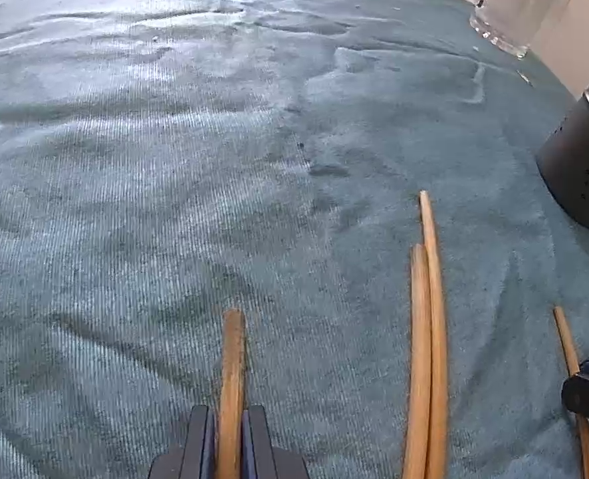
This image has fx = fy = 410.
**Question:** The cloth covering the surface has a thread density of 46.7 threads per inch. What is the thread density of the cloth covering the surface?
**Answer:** 46.7 threads per inch

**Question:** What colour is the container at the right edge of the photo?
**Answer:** Dark grey or black

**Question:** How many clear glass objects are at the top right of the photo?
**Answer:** There is one clear glass object.

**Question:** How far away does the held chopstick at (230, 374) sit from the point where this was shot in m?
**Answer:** 0.126

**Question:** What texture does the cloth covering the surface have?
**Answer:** Fine ribbed lines with wrinkles

